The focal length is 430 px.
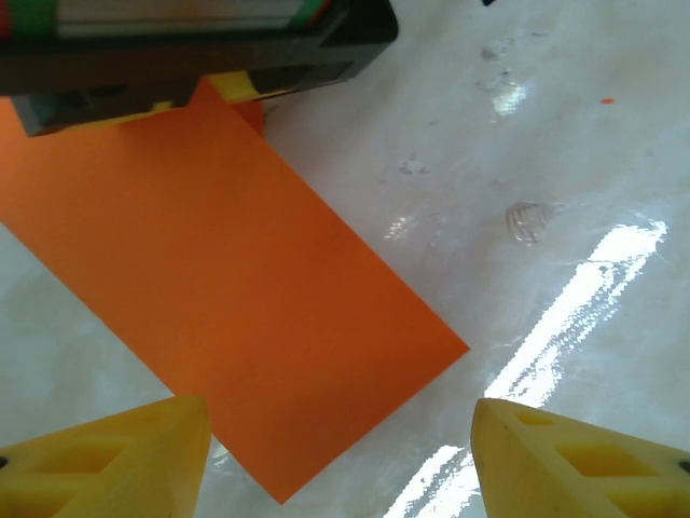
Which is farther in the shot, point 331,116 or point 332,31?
point 331,116

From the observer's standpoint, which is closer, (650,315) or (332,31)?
(332,31)

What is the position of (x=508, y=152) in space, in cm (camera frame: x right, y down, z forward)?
(5.5, -3.5, 13.6)

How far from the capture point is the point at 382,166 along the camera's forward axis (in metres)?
0.141

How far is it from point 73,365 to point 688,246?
0.209m

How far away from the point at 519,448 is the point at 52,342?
0.157 metres

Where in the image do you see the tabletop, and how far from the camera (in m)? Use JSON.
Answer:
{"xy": [561, 162], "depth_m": 0.135}

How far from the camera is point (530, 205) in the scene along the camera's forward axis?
135 mm

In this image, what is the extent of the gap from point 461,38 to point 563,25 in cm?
3.2

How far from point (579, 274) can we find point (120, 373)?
0.521ft

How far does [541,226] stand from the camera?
13.5 cm

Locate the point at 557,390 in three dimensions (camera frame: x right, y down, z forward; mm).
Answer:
(70, 40, 134)

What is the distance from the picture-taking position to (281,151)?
0.144m

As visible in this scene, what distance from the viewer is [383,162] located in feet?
0.461

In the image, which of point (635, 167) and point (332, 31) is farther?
point (635, 167)

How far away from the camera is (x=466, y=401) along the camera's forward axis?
0.448 ft

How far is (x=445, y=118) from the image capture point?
0.455ft

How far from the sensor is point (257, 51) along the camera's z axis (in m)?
0.065
